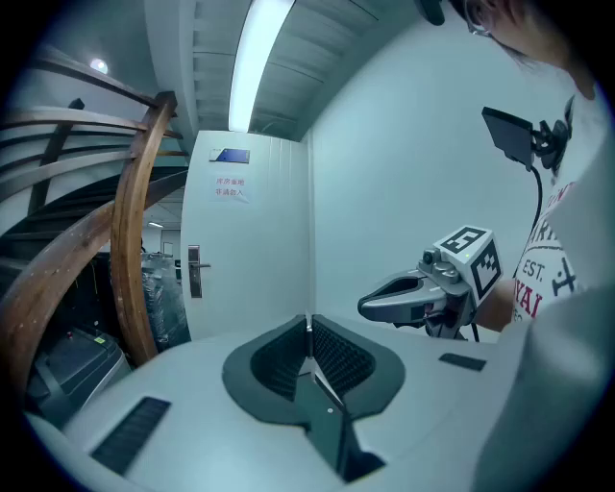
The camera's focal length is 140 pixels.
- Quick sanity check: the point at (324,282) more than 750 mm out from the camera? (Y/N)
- Y
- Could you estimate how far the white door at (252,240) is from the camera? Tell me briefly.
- Maybe 969 mm.
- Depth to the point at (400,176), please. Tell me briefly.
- The camera is 532 mm from the point at (400,176).
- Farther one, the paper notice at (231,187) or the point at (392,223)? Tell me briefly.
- The paper notice at (231,187) is further.
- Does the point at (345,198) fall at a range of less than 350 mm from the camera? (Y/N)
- N
